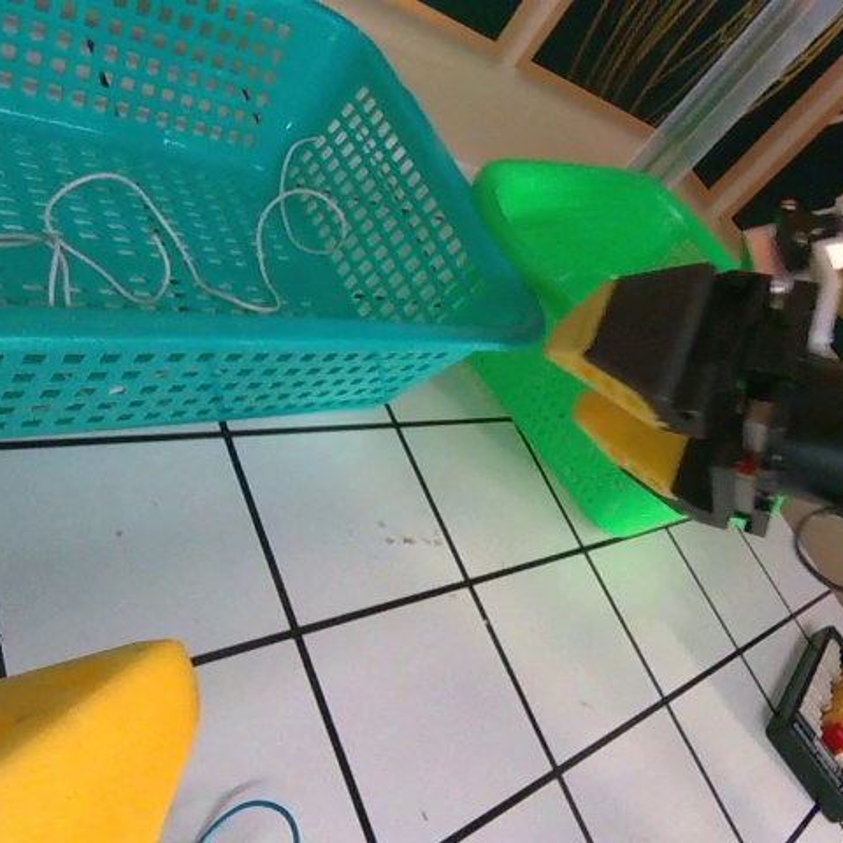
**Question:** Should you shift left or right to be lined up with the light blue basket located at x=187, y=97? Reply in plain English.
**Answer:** With the gripper as reference, the light blue basket located at x=187, y=97 sits to the left.

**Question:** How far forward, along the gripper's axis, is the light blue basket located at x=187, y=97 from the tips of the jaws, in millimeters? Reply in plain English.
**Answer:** The gripper's remaining advance to be level with the light blue basket located at x=187, y=97 is 370 mm.

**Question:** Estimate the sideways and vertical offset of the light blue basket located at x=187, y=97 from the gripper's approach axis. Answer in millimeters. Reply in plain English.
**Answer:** Aligning the claw with the light blue basket located at x=187, y=97 in the end effector's frame takes 199 mm left and 65 mm up.

